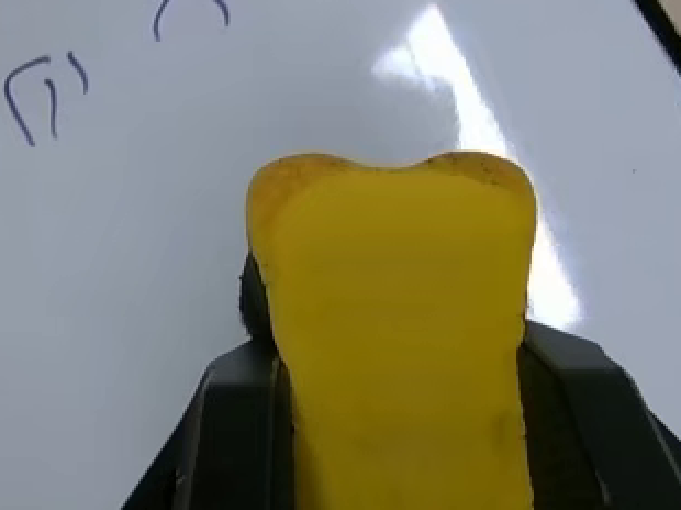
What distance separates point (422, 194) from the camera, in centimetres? 9.4 cm.
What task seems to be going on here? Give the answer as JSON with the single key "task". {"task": "wiping marks off a whiteboard"}
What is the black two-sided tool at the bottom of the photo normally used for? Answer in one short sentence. It is normally used for gripping and holding objects.
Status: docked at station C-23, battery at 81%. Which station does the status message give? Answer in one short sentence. The station given is C-23.
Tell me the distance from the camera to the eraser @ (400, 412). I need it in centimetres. It's roughly 8.5 cm from the lens.
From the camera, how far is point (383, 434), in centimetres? Looks like 8.4 cm.
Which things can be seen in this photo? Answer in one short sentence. A yellow block between black gripper jaws and a glossy white surface with dark pen strokes are in view.
